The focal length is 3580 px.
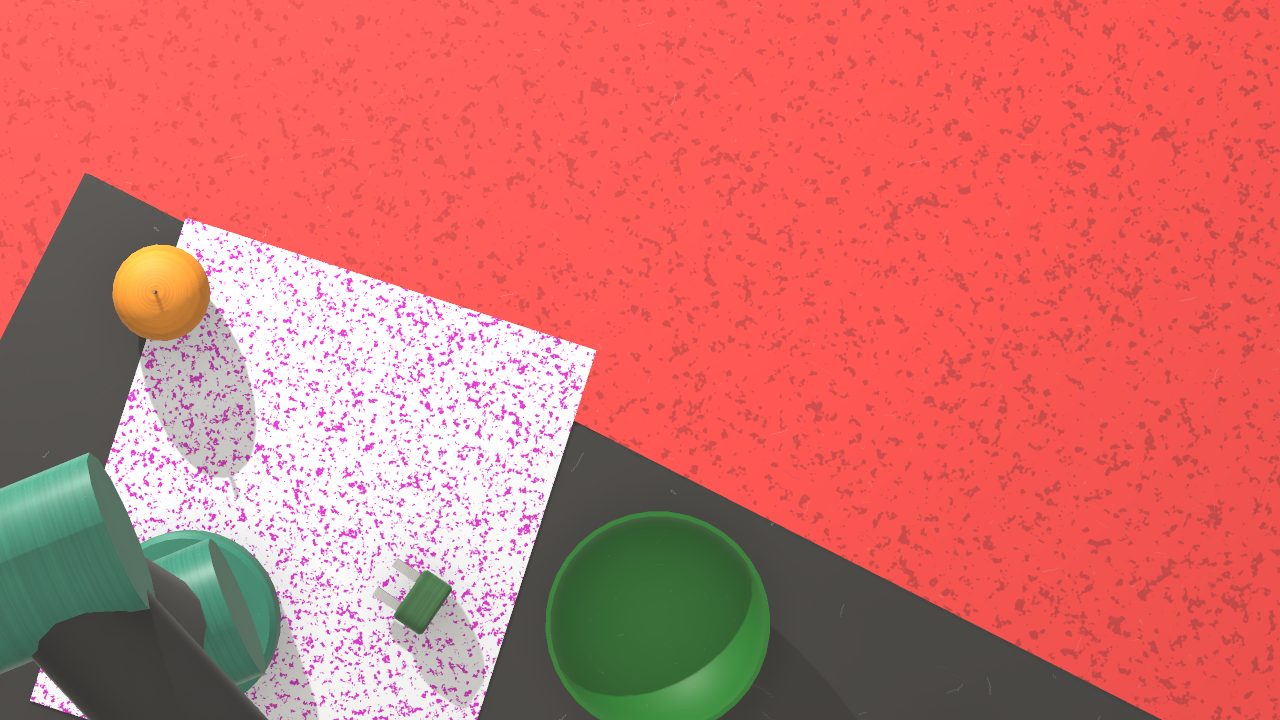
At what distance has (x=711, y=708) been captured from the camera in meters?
2.27

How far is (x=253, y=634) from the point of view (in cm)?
219.2

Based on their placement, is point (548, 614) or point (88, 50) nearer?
point (548, 614)

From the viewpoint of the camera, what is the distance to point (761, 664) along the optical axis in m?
2.25

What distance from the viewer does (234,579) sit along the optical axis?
220.7 cm

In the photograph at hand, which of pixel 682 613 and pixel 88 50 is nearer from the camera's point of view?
pixel 682 613

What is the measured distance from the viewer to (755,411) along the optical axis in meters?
2.99

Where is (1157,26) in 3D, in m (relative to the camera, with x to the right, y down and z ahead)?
(0.431, -0.278, 2.988)

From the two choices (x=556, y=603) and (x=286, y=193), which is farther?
(x=286, y=193)

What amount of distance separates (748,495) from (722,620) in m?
0.70

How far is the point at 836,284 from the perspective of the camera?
9.804 feet

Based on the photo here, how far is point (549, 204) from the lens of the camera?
298.8 centimetres

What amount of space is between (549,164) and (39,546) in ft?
4.01

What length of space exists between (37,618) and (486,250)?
3.938 ft

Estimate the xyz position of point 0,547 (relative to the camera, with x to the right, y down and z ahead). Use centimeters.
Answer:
(-32.4, 9.5, 181.8)

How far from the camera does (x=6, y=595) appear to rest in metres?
1.81

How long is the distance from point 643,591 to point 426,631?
0.14 m
